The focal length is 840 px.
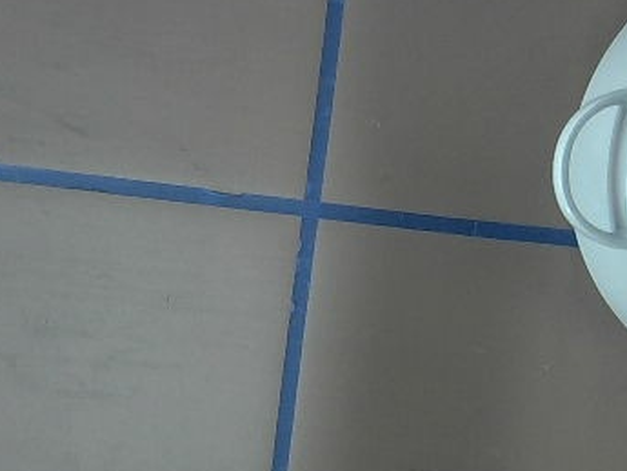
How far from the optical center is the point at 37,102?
49.5 centimetres

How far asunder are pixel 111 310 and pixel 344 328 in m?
0.140

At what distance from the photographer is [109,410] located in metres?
0.510

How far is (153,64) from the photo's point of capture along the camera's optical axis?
0.491 m

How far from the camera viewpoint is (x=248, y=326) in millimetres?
504

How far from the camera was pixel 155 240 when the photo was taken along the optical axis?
1.642 ft

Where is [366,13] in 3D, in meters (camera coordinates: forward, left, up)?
(0.486, -0.030, 0.128)

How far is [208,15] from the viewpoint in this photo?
0.488m

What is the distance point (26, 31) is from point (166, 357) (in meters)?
0.208

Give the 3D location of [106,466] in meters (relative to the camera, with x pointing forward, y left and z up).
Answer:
(0.514, 0.127, -0.142)

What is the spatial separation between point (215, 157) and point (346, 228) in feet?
0.288

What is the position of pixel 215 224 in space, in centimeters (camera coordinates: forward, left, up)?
(49.9, 5.8, 0.6)

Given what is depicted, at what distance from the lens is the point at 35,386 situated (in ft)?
1.673

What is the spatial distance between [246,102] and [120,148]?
0.079 m

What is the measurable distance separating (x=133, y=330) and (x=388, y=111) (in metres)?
0.200

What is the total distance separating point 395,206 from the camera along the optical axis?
496mm

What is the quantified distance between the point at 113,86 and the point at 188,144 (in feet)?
0.179

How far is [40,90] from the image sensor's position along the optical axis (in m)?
0.494
